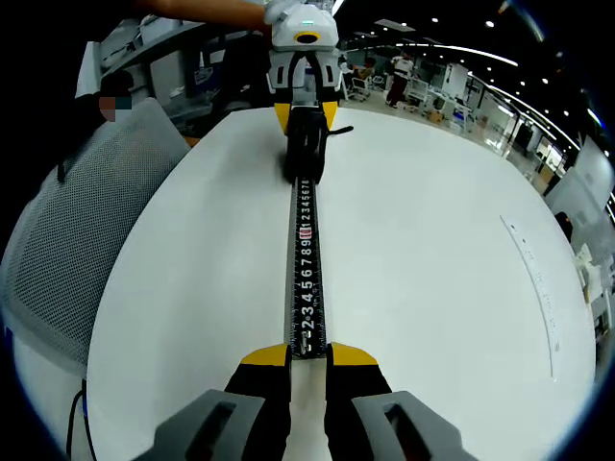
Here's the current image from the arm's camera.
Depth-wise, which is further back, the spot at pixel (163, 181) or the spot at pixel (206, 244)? the spot at pixel (163, 181)
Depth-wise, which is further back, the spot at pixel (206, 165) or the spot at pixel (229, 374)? the spot at pixel (206, 165)
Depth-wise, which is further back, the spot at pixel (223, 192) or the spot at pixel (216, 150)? the spot at pixel (216, 150)
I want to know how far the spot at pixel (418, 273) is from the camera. 6.8 inches
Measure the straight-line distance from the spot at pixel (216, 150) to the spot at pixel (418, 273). 14.3 inches
